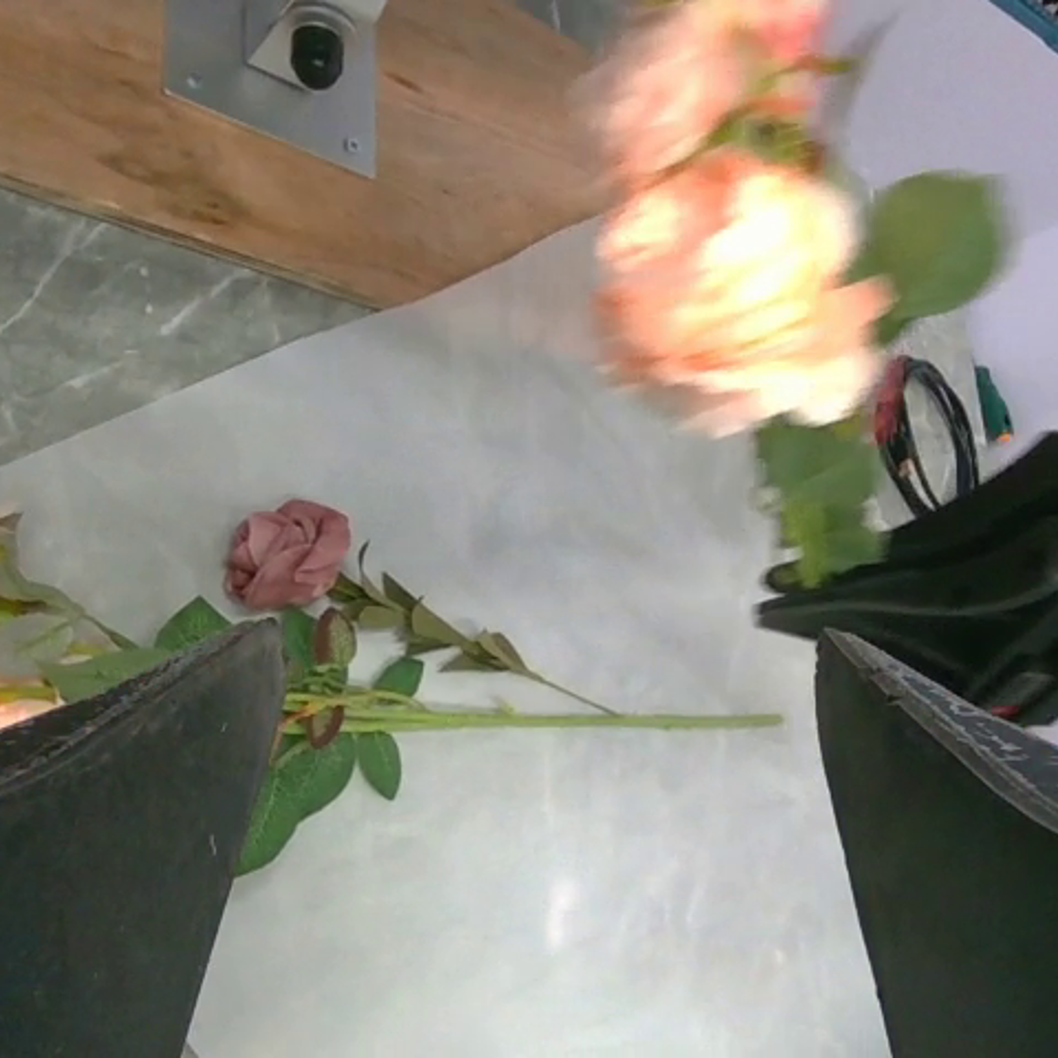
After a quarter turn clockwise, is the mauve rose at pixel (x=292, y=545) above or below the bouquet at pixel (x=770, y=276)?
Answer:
Above.
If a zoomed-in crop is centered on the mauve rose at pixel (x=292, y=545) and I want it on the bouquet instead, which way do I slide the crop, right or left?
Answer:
Right.
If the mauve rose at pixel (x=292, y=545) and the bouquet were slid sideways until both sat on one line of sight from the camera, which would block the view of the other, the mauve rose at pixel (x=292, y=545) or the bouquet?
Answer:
The bouquet.
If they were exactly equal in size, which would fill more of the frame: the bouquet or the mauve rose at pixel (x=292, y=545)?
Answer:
The bouquet.
